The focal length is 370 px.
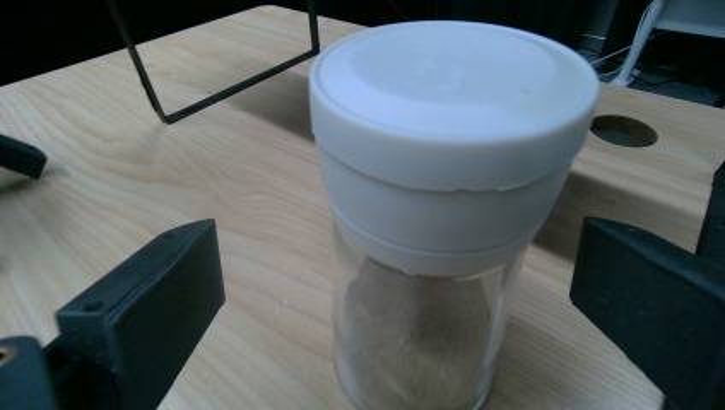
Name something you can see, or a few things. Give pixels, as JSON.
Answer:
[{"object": "jar", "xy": [445, 205]}]

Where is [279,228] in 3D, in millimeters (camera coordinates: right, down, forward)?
(-49, 14, 220)

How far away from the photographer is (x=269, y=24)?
0.497 m

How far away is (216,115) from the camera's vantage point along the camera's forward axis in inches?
12.66

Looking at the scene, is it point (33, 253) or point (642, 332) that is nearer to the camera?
point (642, 332)

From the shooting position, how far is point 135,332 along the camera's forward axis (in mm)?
60

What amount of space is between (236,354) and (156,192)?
0.139 meters

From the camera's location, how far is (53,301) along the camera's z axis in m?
0.187

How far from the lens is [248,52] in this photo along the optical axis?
0.423m

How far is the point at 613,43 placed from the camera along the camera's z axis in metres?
1.945

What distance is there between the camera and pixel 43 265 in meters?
0.203

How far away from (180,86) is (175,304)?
1.150 feet

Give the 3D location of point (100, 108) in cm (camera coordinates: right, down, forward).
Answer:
(-23.5, -8.6, 33.1)

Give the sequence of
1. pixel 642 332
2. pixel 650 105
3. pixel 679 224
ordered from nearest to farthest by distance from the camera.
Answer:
pixel 642 332, pixel 679 224, pixel 650 105

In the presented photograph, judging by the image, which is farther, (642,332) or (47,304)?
(47,304)

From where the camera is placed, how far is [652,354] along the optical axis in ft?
0.246

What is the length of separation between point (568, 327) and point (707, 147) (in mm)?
216

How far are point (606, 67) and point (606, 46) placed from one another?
112mm
